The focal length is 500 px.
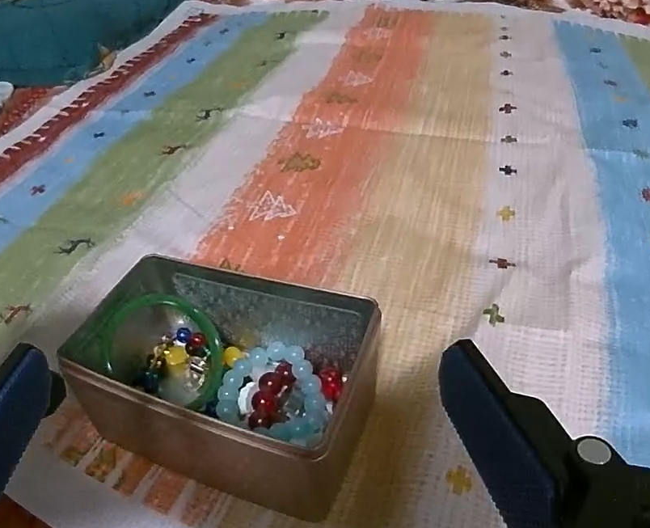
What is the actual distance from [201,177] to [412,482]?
0.335 metres

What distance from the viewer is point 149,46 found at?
0.782 meters

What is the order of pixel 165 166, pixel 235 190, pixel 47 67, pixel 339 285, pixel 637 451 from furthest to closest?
pixel 47 67, pixel 165 166, pixel 235 190, pixel 339 285, pixel 637 451

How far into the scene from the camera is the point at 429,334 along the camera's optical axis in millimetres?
304

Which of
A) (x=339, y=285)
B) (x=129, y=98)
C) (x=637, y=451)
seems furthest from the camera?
(x=129, y=98)

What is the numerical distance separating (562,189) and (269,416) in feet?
0.998

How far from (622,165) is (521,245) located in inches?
6.50

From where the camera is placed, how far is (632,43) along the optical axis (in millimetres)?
625

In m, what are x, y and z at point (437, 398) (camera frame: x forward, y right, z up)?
(0.268, 0.064, -0.075)

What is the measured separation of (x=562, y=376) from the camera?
0.265 metres

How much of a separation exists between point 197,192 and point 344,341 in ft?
0.780

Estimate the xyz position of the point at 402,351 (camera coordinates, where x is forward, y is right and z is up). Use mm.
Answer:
(298, 47, -53)

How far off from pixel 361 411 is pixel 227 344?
105 millimetres

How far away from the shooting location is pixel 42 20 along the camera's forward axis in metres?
0.718

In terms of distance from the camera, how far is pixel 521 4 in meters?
0.749

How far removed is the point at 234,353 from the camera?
0.296 meters

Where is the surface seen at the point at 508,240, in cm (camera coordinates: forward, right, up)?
(35.9, 14.0, 1.5)

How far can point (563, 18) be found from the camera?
700 mm

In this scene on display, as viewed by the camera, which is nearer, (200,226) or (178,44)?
(200,226)

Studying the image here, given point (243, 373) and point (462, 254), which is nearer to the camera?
point (243, 373)

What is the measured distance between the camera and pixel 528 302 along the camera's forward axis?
30.9 centimetres

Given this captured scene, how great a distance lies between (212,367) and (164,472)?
0.071 meters

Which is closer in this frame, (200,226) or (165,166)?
(200,226)
